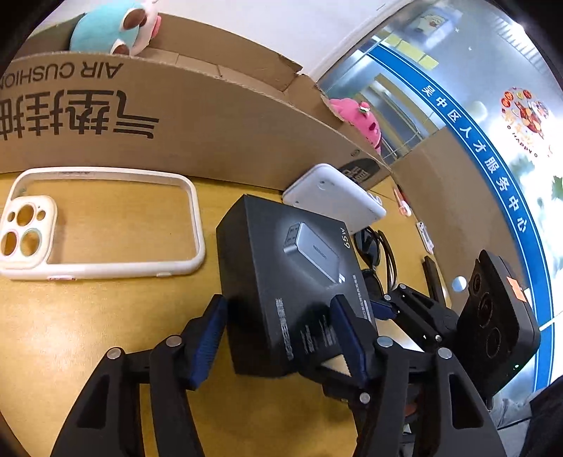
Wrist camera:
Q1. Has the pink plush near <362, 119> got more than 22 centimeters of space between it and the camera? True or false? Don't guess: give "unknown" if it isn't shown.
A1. true

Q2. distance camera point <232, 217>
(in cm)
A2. About 11.8 centimeters.

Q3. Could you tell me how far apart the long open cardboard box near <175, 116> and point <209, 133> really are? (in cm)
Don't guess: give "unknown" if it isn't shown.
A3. Roughly 3.0 centimeters in a straight line.

